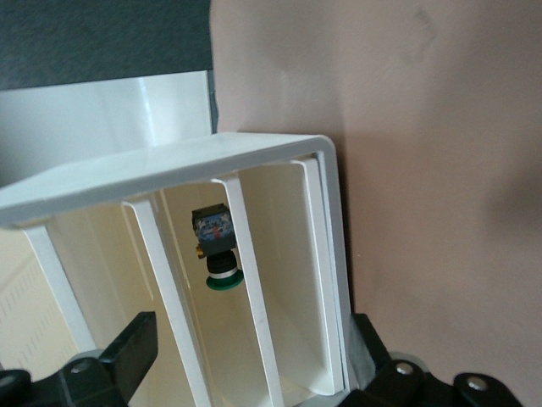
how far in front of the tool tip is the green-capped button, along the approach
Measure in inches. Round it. 6 inches
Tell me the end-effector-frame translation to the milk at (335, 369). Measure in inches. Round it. I can't tell, because I don't see any milk.
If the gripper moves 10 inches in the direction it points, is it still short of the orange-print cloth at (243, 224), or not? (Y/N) This image doesn't seem to have an orange-print cloth in it.
